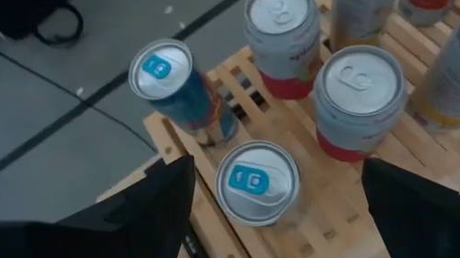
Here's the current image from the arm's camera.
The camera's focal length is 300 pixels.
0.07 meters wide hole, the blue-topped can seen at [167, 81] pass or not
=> Yes
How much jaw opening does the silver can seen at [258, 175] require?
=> Roughly 0.052 meters
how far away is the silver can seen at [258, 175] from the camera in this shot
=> Roughly 0.182 meters
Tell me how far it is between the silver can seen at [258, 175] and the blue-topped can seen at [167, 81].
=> Roughly 0.101 meters
